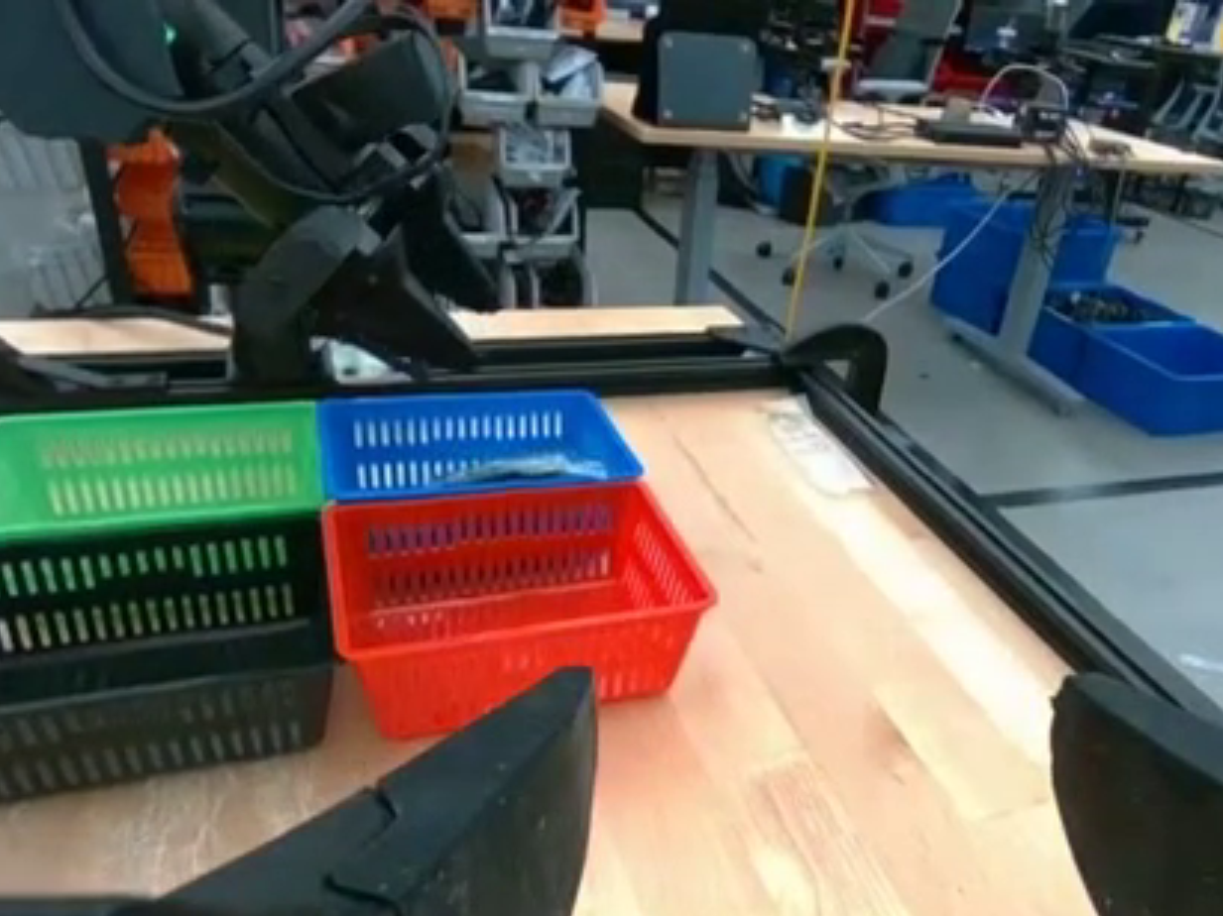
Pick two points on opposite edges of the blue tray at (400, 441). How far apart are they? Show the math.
True size ≈ 15.4 cm
Edge pixels: (324, 452), (617, 433)
Apparent size = √((617 - 324)² + (452 - 433)²) = 294 px
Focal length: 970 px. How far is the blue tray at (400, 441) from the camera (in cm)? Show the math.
Depth = focal length × true size / apparent size = 970 × 15.4 / 294 = 50.8 cm
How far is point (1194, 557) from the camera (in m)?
2.237
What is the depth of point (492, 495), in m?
0.450
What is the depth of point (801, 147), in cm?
216.0
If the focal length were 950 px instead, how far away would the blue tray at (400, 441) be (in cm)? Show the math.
Depth = focal length × true size / apparent size = 950 × 15.4 / 294 = 49.8 cm
